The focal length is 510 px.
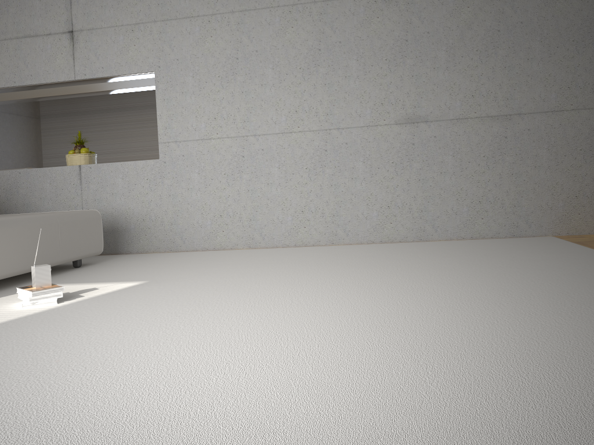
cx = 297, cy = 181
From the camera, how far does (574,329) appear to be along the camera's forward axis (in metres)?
1.97

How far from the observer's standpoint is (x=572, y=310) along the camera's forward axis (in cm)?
223

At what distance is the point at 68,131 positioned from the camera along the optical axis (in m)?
10.2

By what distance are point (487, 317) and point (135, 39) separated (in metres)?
4.77

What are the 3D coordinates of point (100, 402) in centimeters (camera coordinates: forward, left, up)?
(154, 59, -67)

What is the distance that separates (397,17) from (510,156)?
5.76ft

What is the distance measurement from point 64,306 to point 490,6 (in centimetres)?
452

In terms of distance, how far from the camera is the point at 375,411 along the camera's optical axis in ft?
4.49

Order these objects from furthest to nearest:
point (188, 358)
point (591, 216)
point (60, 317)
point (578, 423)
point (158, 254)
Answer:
point (158, 254), point (591, 216), point (60, 317), point (188, 358), point (578, 423)

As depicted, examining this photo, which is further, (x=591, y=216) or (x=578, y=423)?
(x=591, y=216)

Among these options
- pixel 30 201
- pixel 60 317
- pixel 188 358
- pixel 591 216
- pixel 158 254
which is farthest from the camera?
pixel 30 201

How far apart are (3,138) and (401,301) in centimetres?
896

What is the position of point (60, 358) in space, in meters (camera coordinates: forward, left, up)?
(2.01, 0.92, -0.69)

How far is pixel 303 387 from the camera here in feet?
5.12

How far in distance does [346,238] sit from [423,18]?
2.33 m

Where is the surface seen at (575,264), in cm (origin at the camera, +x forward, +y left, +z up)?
(333, -181, -54)

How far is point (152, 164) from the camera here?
5561 mm

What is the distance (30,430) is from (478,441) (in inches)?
45.5

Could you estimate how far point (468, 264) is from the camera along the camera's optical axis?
11.8 ft

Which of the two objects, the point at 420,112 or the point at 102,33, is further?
the point at 102,33

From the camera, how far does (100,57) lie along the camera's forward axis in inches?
223

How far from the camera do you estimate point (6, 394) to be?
1654mm

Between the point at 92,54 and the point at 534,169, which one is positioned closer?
the point at 534,169
